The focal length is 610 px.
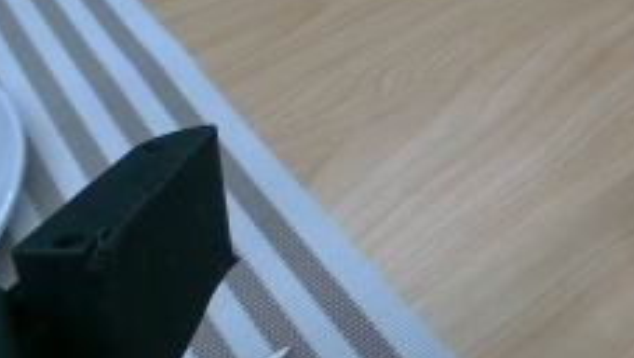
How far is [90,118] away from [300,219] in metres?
0.121

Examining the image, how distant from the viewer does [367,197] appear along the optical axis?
26.4 centimetres

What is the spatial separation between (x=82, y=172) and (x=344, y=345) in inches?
5.74

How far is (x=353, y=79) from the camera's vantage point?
1.035 feet

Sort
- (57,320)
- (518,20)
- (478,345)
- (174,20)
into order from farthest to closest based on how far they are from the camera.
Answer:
(174,20), (518,20), (478,345), (57,320)

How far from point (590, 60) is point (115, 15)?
26.7cm

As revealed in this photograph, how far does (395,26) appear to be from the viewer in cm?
34.3

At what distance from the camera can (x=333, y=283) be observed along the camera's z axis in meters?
0.236

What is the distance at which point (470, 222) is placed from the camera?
24.9cm

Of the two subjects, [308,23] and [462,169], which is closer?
[462,169]

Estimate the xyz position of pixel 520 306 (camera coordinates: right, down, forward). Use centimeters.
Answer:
(7.7, 4.8, 22.1)

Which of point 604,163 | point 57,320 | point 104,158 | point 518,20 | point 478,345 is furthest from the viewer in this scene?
point 518,20

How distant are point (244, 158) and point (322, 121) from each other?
41 millimetres

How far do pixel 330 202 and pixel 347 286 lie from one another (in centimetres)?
4.2

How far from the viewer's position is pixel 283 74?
322mm

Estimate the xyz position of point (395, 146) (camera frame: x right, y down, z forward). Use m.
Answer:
(0.037, -0.015, 0.281)

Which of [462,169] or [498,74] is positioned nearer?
[462,169]

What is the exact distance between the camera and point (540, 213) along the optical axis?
0.813 feet

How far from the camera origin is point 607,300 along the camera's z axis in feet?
0.715

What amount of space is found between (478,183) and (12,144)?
0.645ft

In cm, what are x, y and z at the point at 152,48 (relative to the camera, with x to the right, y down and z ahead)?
(-8.6, -6.9, 34.2)

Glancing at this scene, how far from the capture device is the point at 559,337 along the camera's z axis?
211 mm

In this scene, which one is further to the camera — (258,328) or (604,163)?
(604,163)
